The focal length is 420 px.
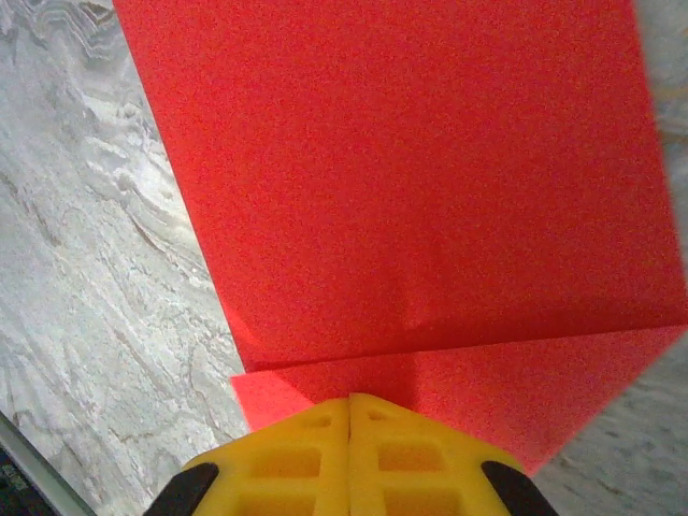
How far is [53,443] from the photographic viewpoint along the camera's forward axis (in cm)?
27.7

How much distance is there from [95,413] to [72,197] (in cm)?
11.5

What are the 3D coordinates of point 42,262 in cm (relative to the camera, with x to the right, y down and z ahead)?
(-16.6, 0.2, 22.8)

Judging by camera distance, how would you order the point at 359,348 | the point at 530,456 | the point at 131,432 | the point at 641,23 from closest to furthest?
the point at 641,23 < the point at 530,456 < the point at 359,348 < the point at 131,432

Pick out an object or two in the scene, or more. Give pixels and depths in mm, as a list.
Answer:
- sheet (409, 183): 87 mm

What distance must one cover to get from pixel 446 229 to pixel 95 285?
0.572ft

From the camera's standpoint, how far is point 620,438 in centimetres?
7.3

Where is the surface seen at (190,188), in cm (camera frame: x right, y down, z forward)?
(-4.9, -2.2, 13.2)

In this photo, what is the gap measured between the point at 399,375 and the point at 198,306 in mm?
79

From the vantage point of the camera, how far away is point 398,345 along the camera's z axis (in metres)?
0.096

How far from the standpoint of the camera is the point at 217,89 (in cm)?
11.6

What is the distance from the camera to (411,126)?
0.084m

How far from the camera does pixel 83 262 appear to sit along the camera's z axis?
196 mm

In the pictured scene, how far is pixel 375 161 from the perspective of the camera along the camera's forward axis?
91 mm

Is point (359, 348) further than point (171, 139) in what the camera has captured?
No

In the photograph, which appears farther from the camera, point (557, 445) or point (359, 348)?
point (359, 348)

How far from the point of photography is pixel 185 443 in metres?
0.167
